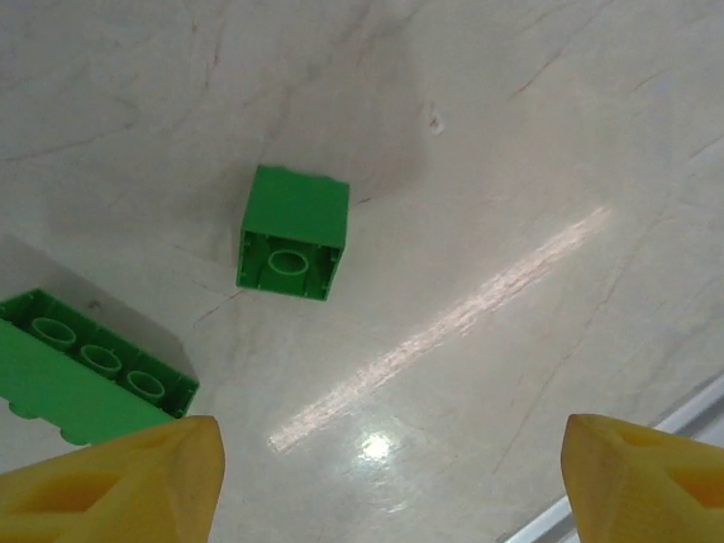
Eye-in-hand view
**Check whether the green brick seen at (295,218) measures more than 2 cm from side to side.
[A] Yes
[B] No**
[A]

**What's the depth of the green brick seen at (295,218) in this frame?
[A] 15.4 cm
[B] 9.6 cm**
[A]

